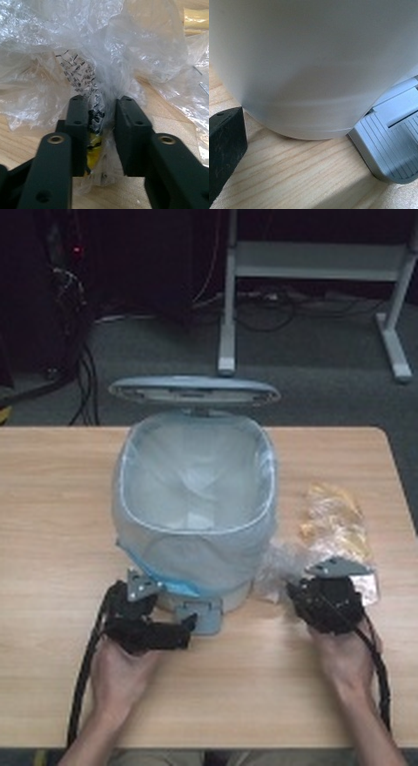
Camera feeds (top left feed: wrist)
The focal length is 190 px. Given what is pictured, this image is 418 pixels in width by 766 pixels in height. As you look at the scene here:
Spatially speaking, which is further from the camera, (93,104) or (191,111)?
(191,111)

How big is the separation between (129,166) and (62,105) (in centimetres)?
5.2

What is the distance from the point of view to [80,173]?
0.075 m

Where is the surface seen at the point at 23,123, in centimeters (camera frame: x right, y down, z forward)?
(-4.6, 1.1, 10.4)

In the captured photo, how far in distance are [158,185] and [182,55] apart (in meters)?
0.105

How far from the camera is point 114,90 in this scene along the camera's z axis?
0.103 metres

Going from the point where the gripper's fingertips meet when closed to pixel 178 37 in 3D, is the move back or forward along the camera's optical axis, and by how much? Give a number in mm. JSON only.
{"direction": "forward", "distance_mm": 32}

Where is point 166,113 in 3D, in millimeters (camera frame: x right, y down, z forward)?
(41, 6, 131)

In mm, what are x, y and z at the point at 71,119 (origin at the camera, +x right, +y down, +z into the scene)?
(-14, 6, 75)

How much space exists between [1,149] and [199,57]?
15.7cm

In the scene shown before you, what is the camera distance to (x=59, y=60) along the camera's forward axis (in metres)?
0.105

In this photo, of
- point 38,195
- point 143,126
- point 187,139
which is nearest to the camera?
point 38,195

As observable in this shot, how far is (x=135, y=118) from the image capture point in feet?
0.265

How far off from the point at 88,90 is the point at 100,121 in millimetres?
18

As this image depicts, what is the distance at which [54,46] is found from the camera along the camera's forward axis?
0.345 ft

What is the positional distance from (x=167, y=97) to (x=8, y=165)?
11.3 centimetres

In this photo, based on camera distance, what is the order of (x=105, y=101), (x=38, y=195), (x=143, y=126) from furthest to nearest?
1. (x=105, y=101)
2. (x=143, y=126)
3. (x=38, y=195)

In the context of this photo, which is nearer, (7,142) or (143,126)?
(143,126)

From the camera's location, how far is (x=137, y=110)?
87 millimetres

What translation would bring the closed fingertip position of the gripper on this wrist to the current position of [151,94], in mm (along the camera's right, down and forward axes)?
(35, -15, 22)

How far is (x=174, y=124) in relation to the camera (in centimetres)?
12.7

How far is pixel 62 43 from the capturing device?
0.105 m

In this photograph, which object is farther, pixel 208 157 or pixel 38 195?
pixel 208 157

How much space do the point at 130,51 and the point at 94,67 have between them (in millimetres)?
33

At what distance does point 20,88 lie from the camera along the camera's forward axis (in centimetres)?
11.2

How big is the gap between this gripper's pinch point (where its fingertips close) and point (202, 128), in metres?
0.066

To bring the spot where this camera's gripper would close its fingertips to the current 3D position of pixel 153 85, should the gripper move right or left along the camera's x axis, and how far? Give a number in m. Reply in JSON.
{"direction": "right", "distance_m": 0.036}
